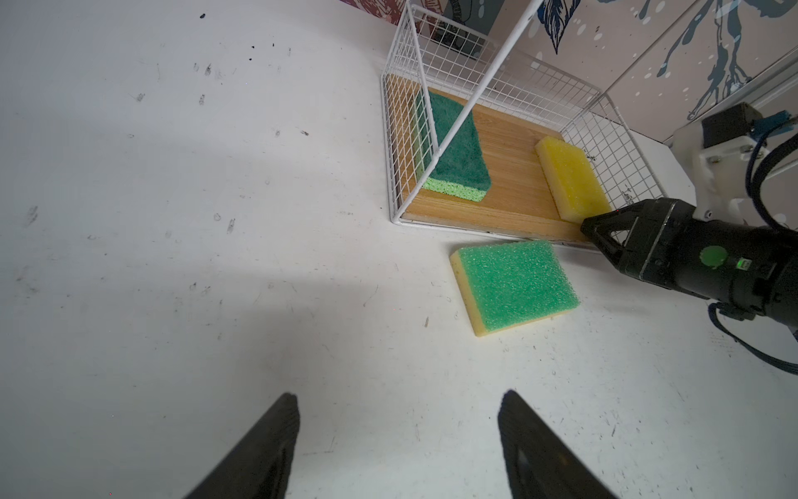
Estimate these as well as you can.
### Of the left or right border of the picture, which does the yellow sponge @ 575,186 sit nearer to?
right

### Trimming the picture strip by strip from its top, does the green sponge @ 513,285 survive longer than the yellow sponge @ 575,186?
yes

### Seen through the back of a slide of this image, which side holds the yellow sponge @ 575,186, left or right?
left

